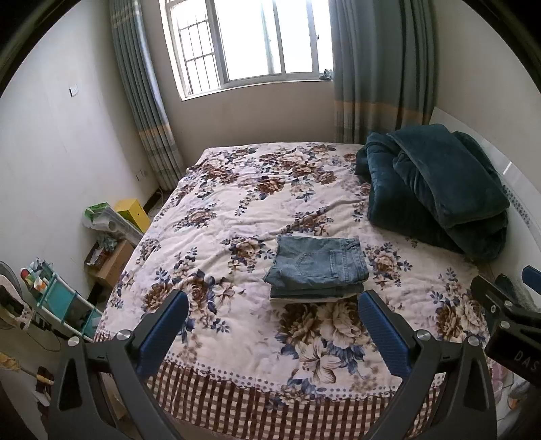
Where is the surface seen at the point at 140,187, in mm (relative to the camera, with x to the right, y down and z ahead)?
(-788, -242, 1029)

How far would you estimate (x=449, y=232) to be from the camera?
0.359 metres

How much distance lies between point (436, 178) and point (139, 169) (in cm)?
134.4

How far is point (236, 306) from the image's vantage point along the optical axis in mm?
379

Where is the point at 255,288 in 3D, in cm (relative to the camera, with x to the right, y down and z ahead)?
(-3.8, 12.1, 40.2)

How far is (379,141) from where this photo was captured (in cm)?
55.6

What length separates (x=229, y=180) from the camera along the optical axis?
0.690m

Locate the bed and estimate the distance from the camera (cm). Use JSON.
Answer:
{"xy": [236, 216], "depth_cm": 55.6}

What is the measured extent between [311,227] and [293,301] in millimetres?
199

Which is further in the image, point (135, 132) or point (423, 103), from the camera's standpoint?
point (135, 132)

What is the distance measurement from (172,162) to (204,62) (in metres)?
0.603

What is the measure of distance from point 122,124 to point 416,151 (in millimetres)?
1303

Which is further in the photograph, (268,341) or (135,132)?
(135,132)

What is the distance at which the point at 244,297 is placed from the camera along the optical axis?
39.1cm

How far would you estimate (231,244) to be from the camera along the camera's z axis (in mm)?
484

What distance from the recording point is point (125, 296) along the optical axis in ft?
1.372

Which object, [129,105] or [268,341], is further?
[129,105]

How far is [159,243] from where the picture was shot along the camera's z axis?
528 mm
